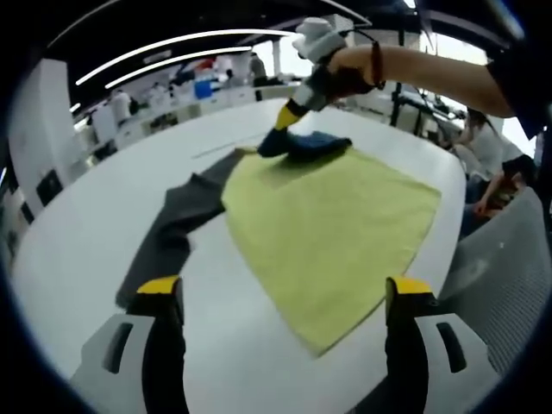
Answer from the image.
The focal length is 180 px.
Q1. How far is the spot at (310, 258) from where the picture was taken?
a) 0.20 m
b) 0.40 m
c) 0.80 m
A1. a)

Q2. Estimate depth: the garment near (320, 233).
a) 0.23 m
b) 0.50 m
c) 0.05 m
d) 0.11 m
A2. a)

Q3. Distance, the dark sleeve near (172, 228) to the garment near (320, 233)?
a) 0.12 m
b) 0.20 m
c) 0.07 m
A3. b)

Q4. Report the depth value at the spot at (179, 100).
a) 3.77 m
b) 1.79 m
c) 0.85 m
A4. b)

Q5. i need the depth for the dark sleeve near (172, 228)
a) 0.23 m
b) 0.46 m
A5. a)

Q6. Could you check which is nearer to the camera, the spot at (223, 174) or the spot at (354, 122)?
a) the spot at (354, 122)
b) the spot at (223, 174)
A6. b)

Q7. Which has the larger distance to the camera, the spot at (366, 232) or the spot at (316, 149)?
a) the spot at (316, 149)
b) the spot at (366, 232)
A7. a)

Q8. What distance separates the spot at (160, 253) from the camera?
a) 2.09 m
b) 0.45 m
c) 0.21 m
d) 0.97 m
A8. c)

